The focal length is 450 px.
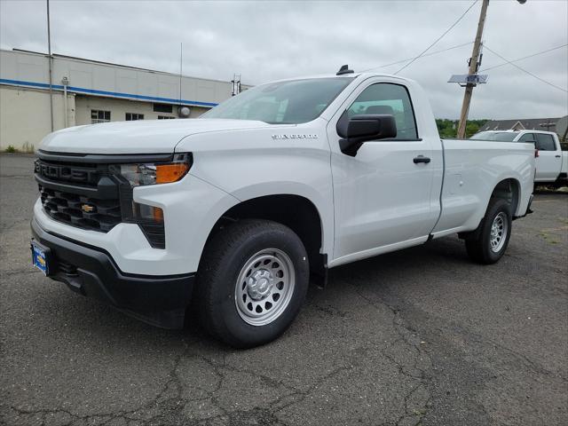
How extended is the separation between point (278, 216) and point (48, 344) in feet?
5.90

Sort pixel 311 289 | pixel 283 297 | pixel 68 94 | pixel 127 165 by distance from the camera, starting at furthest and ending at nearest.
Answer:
pixel 68 94, pixel 311 289, pixel 283 297, pixel 127 165

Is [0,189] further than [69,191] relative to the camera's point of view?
Yes

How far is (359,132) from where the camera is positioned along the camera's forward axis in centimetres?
320

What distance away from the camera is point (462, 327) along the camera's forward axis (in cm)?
366

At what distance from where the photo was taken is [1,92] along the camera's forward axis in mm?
24562

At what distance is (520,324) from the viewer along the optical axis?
3.82 m

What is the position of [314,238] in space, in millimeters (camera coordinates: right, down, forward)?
(233, 193, 3416)

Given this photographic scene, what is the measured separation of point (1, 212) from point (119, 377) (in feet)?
19.0

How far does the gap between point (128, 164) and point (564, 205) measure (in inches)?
536

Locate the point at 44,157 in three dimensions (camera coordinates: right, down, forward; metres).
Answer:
(-1.61, -0.37, 3.03)

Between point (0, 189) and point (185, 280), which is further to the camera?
point (0, 189)

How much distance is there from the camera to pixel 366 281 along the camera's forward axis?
4676mm

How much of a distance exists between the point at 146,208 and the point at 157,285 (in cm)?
44

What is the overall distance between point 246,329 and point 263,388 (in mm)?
444

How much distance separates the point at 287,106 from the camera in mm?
3779

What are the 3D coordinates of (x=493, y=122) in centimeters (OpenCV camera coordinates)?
(3246, -1399, 6969)

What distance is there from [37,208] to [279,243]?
1.87 m

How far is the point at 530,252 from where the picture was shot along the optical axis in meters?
6.50

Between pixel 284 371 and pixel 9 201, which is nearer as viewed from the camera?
pixel 284 371

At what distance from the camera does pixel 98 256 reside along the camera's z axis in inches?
100

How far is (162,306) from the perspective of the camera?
2.59 metres

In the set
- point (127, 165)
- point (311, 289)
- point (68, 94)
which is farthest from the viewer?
point (68, 94)
